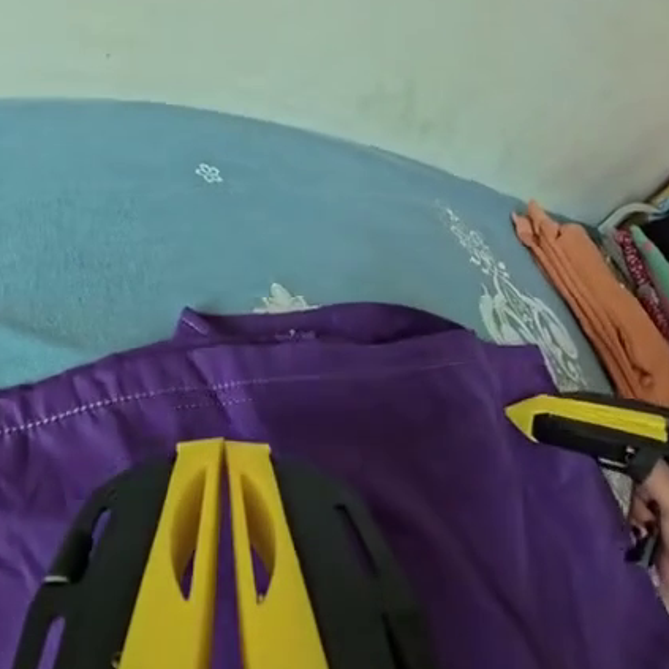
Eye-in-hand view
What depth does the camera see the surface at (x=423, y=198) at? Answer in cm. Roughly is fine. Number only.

84

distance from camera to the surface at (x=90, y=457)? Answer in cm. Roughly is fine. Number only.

23

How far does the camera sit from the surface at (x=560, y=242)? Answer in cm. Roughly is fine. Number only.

100

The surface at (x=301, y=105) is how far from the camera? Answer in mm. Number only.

749

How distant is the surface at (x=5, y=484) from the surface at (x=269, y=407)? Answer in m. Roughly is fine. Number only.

0.19

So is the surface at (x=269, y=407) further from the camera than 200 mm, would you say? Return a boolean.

True

